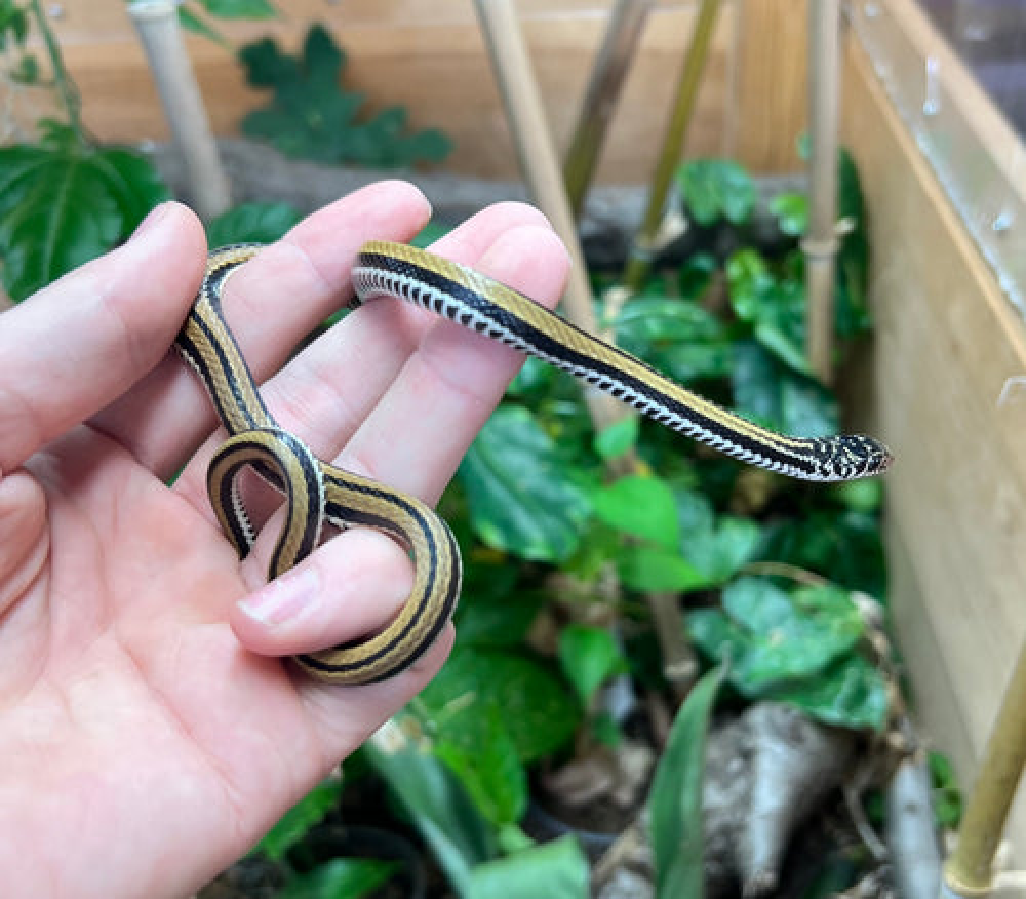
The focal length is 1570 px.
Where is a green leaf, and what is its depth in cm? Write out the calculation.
Location: (327, 109)
Edges: (241, 60), (436, 161)
Size in the image = √((436 − 241)² + (161 − 60)²) = 220 px
Physical size ≈ 11.0 cm
Depth = focal length × physical size / size in the image = 1570 × 11.0 / 220 = 78.5 cm
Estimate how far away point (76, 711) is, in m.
0.400
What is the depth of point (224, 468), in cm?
43.5
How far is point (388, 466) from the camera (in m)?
0.431
